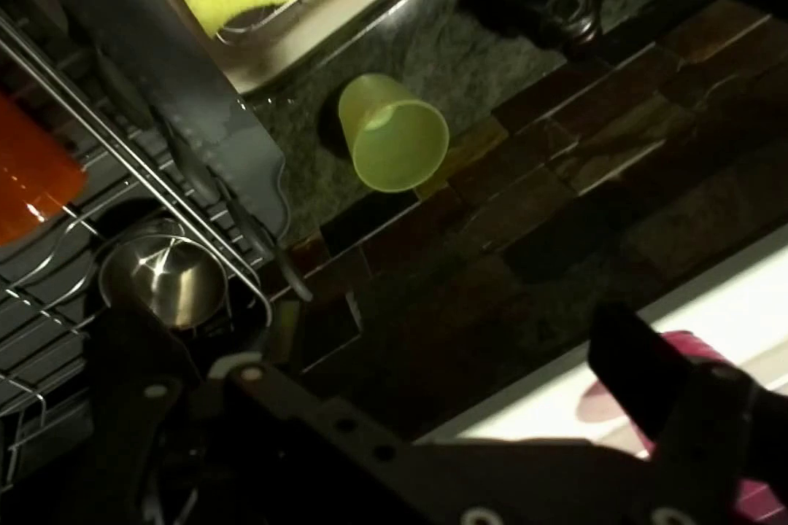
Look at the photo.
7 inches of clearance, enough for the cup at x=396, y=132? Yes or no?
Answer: Yes
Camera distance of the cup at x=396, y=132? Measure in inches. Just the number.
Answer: 17.2
